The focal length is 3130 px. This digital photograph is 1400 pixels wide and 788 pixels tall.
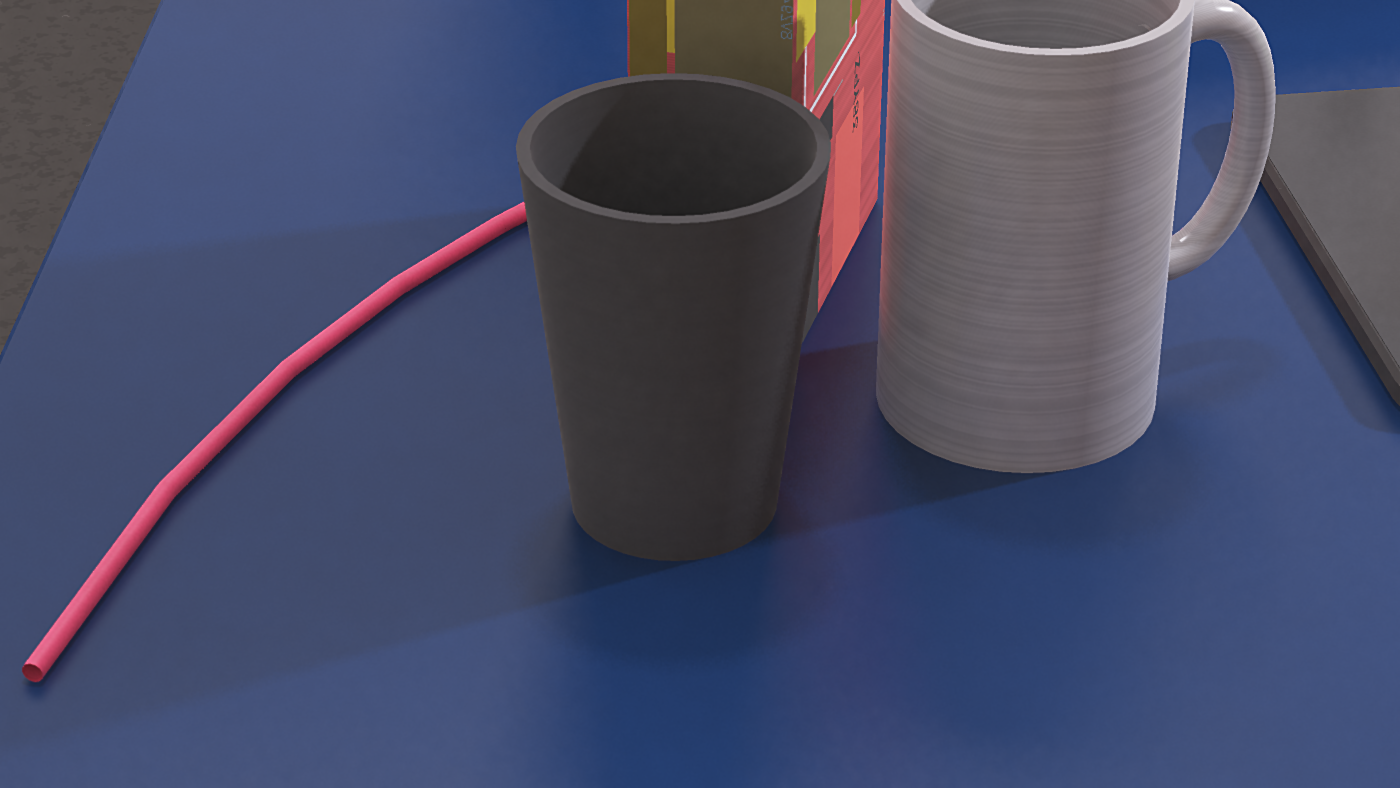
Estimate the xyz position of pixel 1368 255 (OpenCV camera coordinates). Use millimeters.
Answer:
(171, -35, 800)

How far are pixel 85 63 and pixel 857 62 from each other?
1546 millimetres

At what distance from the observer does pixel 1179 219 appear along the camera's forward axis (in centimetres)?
83.2

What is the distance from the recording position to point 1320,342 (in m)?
0.78

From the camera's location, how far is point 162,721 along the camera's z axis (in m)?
0.65

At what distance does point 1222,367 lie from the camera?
0.77 meters

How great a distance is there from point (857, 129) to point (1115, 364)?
11.3 centimetres

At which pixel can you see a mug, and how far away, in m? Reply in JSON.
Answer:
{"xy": [1046, 216], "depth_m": 0.694}

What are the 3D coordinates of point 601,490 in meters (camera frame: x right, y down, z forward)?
(-0.022, 0.021, 0.696)

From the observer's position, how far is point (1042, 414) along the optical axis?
28.46 inches

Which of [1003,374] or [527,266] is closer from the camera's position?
[1003,374]

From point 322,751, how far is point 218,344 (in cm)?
16.4

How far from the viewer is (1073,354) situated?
28.16 inches

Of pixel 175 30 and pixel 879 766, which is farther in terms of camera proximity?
pixel 175 30

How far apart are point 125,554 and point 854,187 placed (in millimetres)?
220

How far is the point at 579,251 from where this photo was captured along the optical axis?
655 mm

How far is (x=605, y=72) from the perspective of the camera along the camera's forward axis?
903mm
